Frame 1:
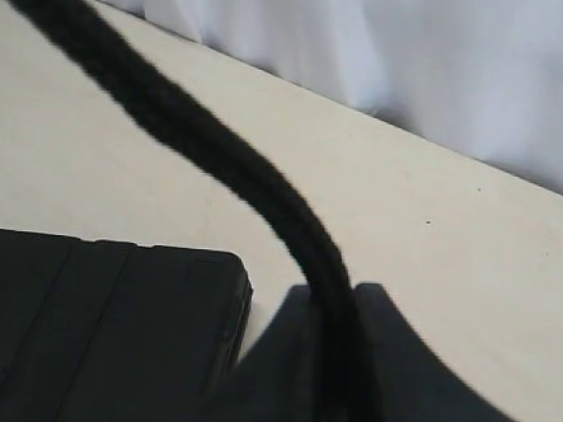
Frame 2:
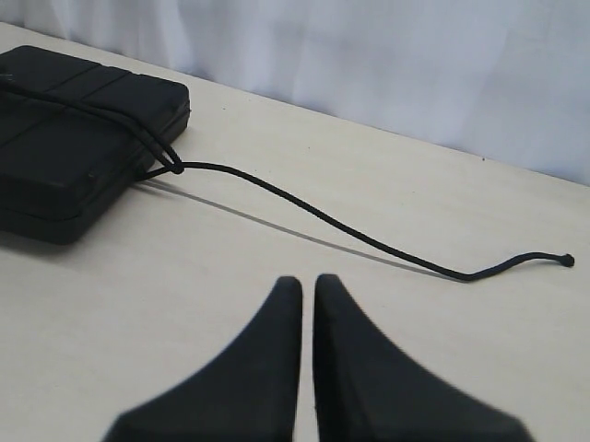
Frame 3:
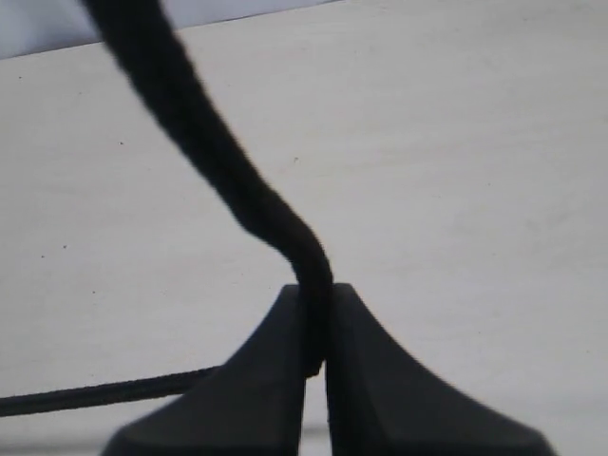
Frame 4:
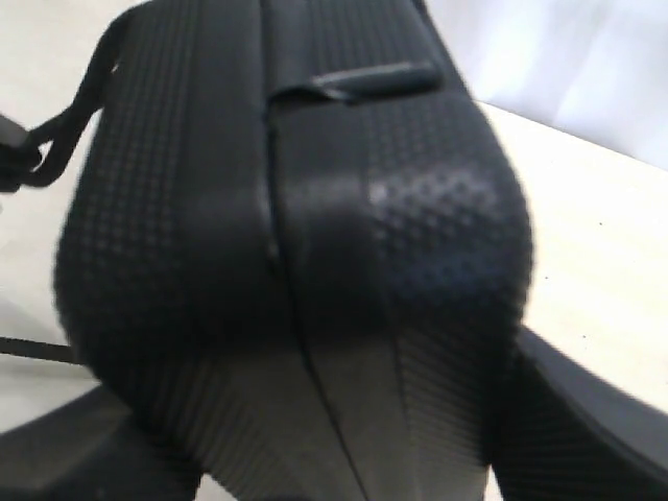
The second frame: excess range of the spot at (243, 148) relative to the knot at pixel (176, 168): 12.8 cm
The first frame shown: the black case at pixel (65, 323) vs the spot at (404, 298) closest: the black case at pixel (65, 323)
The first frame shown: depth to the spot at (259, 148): 55.8 cm
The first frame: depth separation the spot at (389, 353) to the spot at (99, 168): 46.2 cm
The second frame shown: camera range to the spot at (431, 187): 58.6 cm
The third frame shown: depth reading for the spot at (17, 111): 42.7 cm
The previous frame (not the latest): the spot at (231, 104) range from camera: 38.3 cm
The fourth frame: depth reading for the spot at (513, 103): 49.5 cm
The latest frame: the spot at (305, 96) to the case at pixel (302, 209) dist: 1.6 cm
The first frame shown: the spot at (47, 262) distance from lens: 41.0 cm
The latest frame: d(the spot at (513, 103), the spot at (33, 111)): 40.7 cm
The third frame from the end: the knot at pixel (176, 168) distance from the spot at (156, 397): 22.8 cm
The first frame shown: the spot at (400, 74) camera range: 53.8 cm
